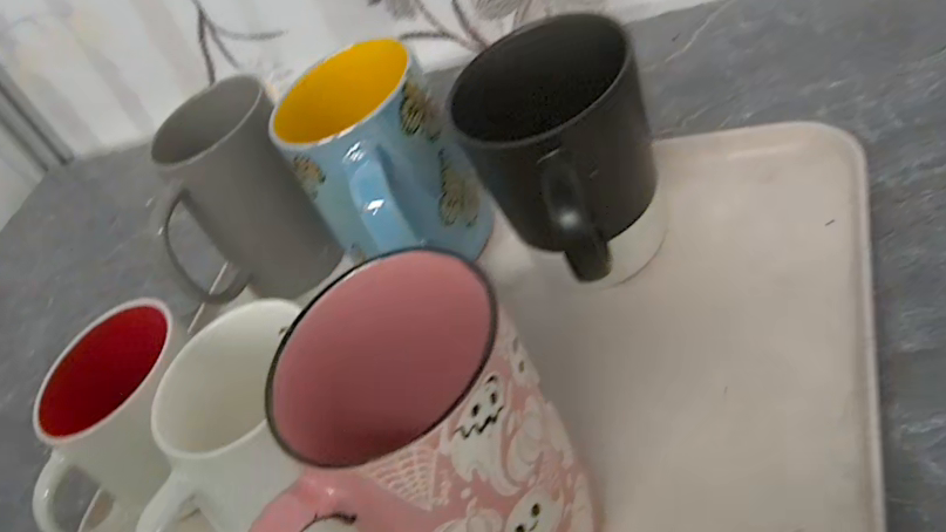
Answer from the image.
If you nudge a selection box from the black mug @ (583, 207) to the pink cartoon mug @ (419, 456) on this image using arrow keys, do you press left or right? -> left
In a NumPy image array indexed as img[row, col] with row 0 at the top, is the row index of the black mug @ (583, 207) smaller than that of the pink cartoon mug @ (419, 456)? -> yes
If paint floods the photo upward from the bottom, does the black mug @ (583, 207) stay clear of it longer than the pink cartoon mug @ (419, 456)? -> yes
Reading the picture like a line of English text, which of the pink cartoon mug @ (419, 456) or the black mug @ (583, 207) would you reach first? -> the pink cartoon mug
